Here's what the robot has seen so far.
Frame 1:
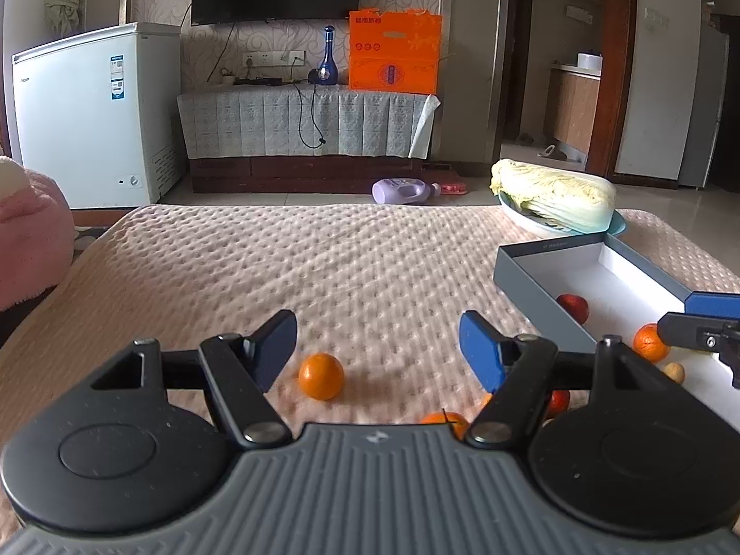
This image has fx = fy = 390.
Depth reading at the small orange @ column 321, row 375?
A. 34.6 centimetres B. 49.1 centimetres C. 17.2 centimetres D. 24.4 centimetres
D
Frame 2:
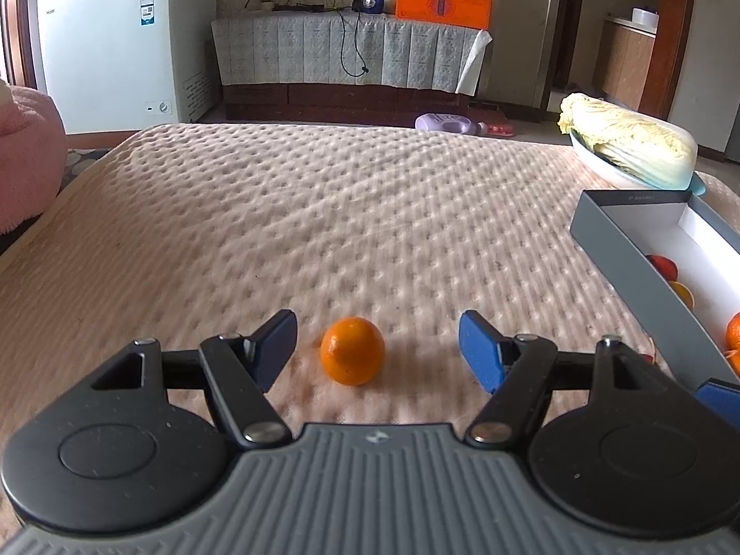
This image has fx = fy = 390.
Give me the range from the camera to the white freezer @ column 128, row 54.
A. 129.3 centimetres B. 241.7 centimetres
A
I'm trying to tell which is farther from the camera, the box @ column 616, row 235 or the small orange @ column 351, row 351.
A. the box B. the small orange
A
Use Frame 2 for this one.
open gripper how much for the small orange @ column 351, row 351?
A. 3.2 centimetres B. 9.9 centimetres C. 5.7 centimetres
A
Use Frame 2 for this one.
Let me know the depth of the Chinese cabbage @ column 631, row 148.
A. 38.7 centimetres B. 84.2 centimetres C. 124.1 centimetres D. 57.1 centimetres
A
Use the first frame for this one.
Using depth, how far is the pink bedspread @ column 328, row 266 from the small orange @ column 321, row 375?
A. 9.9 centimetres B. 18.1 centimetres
B
